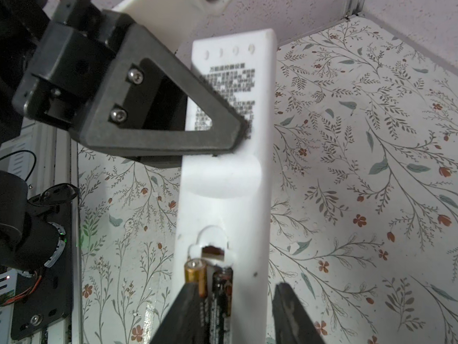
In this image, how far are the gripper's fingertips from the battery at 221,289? 17 mm.
